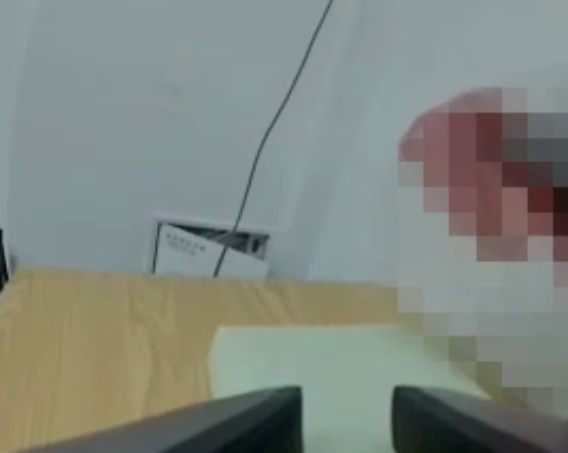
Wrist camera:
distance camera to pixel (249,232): 85.8 centimetres
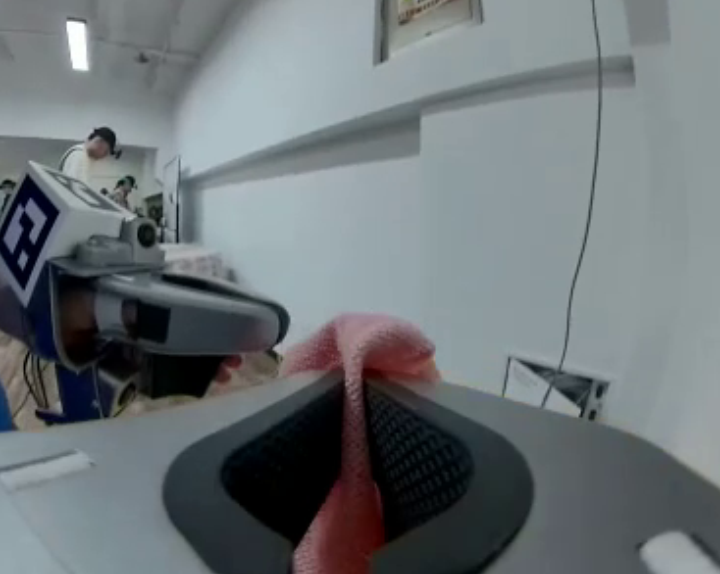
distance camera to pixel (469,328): 92.9 centimetres
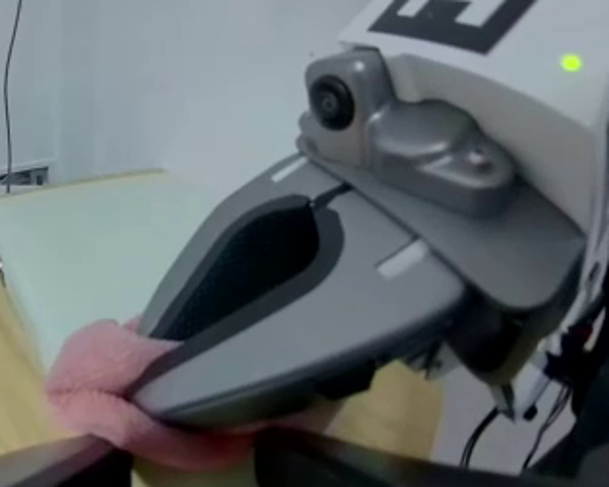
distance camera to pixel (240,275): 12.4 centimetres
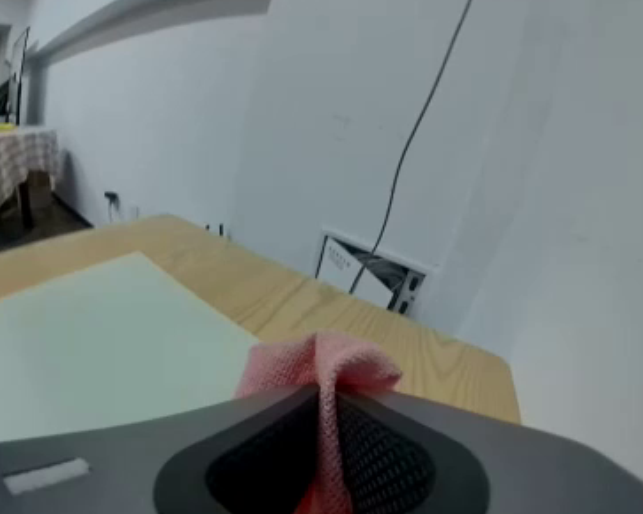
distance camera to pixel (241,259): 38.3 centimetres
